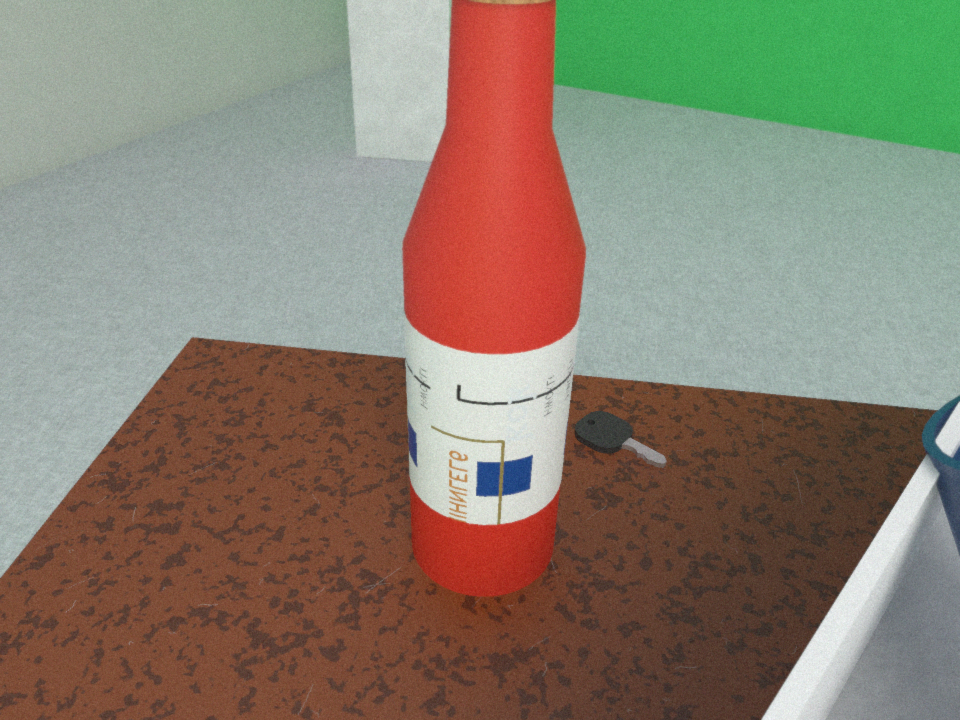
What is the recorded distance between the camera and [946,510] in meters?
0.211

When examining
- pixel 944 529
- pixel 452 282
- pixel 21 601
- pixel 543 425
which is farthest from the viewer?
pixel 944 529

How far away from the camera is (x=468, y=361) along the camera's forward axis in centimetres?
25.4

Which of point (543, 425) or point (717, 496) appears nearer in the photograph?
point (543, 425)

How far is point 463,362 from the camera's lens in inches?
10.03

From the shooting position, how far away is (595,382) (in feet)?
1.432

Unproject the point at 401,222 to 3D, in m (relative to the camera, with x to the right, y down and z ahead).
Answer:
(-0.238, -0.418, 2.445)

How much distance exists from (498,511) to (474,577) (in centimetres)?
3.7

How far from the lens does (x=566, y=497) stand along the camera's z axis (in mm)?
363

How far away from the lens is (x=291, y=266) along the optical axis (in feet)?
7.207

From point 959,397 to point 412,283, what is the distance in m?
0.165

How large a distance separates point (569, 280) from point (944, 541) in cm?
22.0

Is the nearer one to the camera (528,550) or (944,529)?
(528,550)

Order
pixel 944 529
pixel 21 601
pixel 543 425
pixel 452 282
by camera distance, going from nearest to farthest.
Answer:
pixel 452 282, pixel 543 425, pixel 21 601, pixel 944 529

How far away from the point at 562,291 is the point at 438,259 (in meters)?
0.040

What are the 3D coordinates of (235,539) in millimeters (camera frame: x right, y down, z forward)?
(-103, 75, 338)

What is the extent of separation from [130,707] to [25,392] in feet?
5.455

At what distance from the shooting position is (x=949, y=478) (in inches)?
7.78

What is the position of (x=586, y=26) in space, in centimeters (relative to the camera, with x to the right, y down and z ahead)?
(46.4, -145.4, 350.9)

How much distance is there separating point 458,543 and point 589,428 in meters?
0.120

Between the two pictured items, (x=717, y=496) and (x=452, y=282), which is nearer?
(x=452, y=282)

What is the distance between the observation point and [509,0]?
20.7 cm

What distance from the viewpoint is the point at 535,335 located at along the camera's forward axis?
0.251 meters
